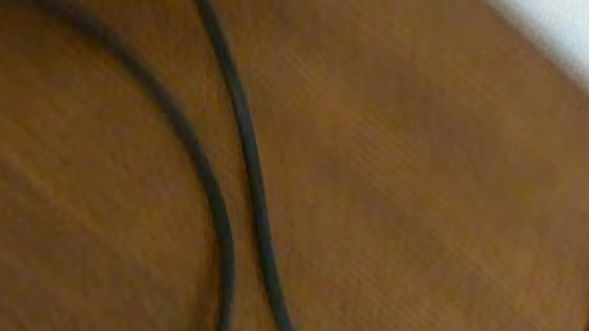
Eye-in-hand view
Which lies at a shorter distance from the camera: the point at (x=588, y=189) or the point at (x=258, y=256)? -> the point at (x=258, y=256)
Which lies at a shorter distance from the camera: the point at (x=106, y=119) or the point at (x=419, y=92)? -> the point at (x=106, y=119)
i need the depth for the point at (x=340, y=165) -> about 19.9 cm
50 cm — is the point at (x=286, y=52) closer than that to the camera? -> yes
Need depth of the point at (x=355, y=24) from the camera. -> about 21.4 cm
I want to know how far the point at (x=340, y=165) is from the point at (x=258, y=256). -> about 3.8 cm
